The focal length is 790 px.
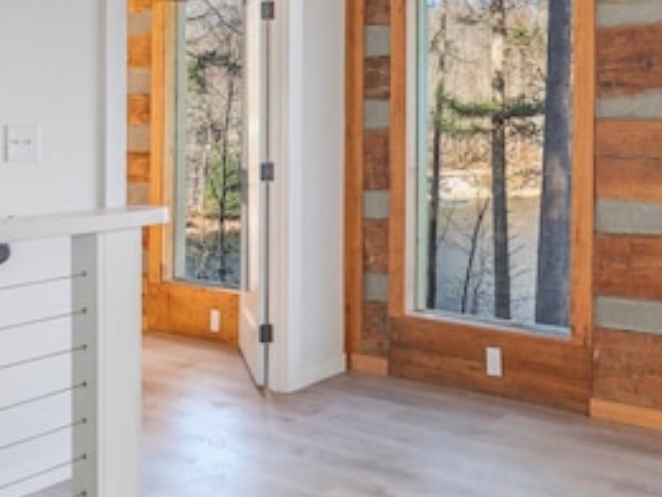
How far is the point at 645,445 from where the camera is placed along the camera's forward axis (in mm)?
3207

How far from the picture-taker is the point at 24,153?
313 centimetres

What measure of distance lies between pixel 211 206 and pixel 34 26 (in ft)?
8.26

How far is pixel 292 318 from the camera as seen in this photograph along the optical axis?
4195mm

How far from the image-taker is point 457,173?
161 inches

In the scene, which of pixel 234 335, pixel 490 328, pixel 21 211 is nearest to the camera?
pixel 21 211

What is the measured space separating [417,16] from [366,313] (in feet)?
5.35

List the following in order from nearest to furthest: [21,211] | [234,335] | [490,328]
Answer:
1. [21,211]
2. [490,328]
3. [234,335]

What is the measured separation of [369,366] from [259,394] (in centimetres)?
60

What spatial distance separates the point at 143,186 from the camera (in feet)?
18.8

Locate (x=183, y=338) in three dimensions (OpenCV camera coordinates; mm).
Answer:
(-903, 550, 5559)

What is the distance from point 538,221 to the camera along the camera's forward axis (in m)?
3.81

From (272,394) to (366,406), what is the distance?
0.54 metres

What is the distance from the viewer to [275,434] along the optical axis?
3660 mm

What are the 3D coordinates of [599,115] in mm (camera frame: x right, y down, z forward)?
(1205, -590, 3367)

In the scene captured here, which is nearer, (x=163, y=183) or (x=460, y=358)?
(x=460, y=358)

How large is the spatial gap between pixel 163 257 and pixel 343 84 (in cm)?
204

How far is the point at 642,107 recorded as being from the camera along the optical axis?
10.5 feet

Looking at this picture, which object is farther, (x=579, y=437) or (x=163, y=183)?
(x=163, y=183)

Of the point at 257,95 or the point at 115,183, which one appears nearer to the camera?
the point at 115,183

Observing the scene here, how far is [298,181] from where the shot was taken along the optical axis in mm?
4128

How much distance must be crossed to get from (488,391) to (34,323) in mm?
2026

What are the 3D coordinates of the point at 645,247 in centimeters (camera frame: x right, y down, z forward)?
(136, 0, 328)
